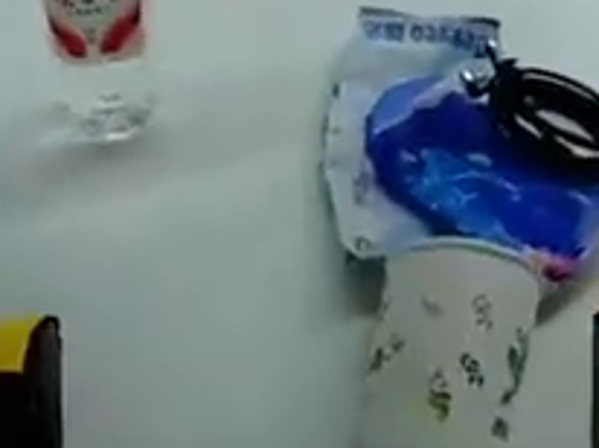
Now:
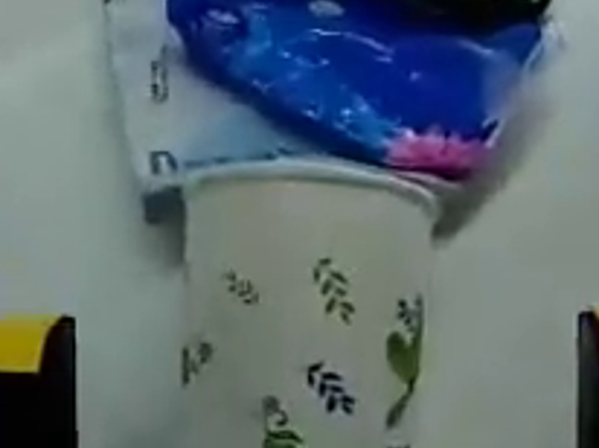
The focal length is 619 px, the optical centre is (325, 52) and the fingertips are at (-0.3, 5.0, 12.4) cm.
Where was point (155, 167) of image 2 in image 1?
[358, 247]
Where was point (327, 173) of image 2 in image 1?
[482, 246]
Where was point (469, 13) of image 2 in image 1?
[578, 170]
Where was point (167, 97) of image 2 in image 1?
[366, 204]
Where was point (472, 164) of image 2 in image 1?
[567, 272]
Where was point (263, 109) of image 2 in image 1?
[430, 220]
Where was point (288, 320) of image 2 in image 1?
[454, 325]
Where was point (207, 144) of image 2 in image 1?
[394, 237]
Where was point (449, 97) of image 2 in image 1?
[556, 227]
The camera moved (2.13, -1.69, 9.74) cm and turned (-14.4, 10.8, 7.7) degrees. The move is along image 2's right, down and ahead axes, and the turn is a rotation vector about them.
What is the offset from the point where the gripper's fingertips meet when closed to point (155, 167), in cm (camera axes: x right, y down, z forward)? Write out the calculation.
In image 1: (358, 247)
Lens distortion: too large to triangulate
Depth by eye ≈ 18.1 cm
Right of the camera ≈ -5.2 cm
Down from the camera ≈ 3.5 cm
Offset = (right, down, depth) − fingertips = (-5.2, 3.5, 18.1) − (-0.3, 5.0, 12.4) = (-4.9, -1.5, 5.7) cm
Between the fingers? no
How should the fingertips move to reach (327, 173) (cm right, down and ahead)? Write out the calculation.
In image 1: (482, 246)
Lens distortion: too large to triangulate
Depth by eye ≈ 13.4 cm
Right of the camera = (x − centre x) × depth / focal length = (327 − 325) × 13.4 / 619 = 0.0 cm
Down from the camera = (y − centre y) × depth / focal length = (173 − 52) × 13.4 / 619 = 2.6 cm
Offset = (right, down, depth) − fingertips = (0.0, 2.6, 13.4) − (-0.3, 5.0, 12.4) = (0.3, -2.4, 1.0) cm
Between the fingers? no
